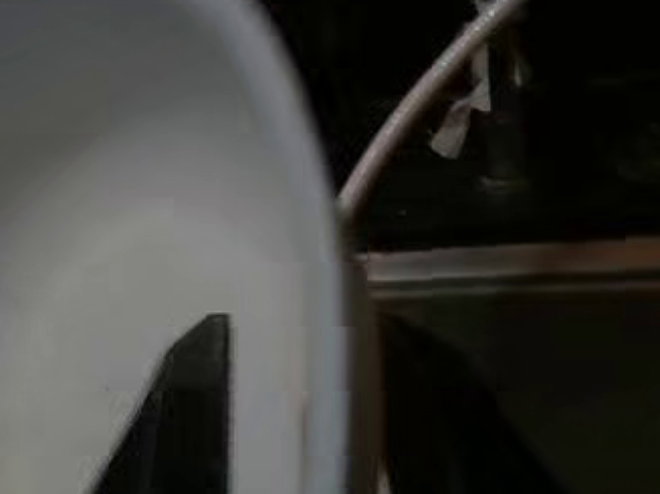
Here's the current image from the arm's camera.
Operator: Could you estimate how far pixel x=1, y=210 is from the camera, in cm? Just the number.
Robot: 15.9
Operator: Estimate the distance that separates pixel x=154, y=472 and pixel x=436, y=263. I need it in cm. Just the number.
Robot: 39.9
Operator: Camera-to-pixel x=436, y=263 range, in cm? Just the number.
Robot: 46.6
Operator: From the camera's point of view, is pixel x=225, y=9 or pixel x=49, y=105 farther away?
Robot: pixel x=49, y=105
Operator: Work out how far pixel x=225, y=9 is from pixel x=182, y=275. I need it in cm. Just the number.
Robot: 6.0
Operator: Find the real distance, not the image one, between pixel x=1, y=210 and pixel x=49, y=105. I need it in cm. Just the number.
Robot: 2.8
Operator: between pixel x=154, y=472 and pixel x=182, y=275 which is further from camera
Robot: pixel x=182, y=275
